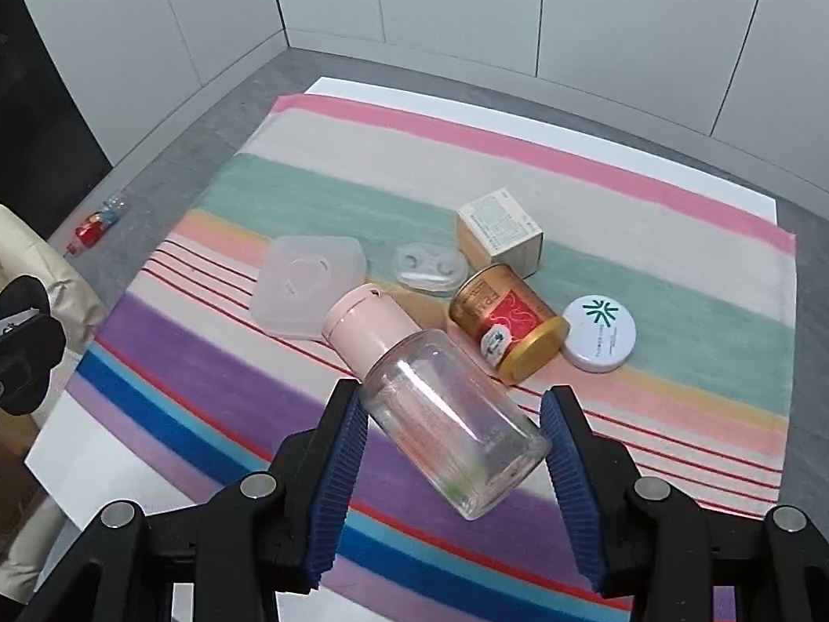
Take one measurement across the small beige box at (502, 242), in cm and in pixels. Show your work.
Physical span ≈ 6.7 cm
Opposite edges: (475, 201), (525, 277)
Span in pixels = √((525 - 475)² + (277 - 201)²) = 91 px
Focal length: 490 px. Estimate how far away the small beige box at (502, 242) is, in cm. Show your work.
Distance = focal length × physical span / span in pixels = 490 × 6.7 / 91 = 36.1 cm
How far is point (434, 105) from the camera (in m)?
0.502
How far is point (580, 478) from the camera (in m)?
0.083
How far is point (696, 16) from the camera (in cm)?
81.3
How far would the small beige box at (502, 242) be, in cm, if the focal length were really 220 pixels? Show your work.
Distance = focal length × physical span / span in pixels = 220 × 6.7 / 91 = 16.2 cm
